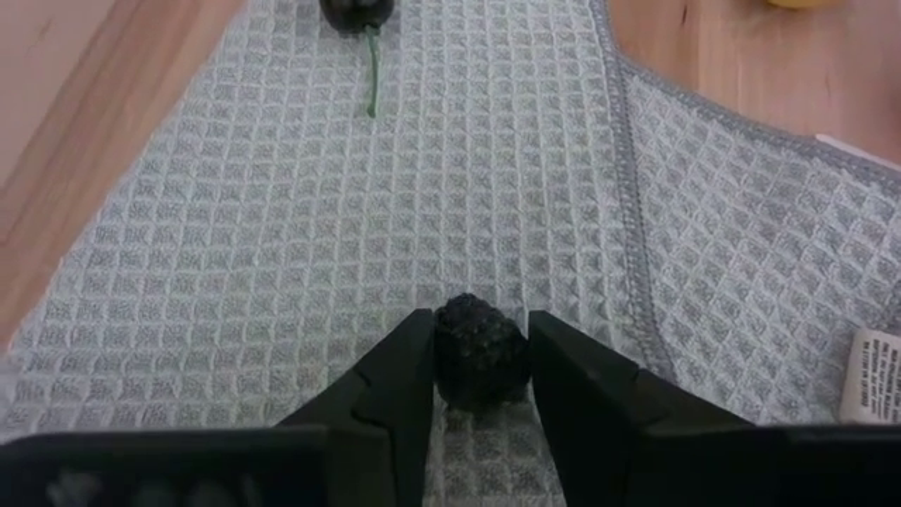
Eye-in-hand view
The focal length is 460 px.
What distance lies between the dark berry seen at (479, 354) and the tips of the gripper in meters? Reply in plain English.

Looks like 0.013 meters.

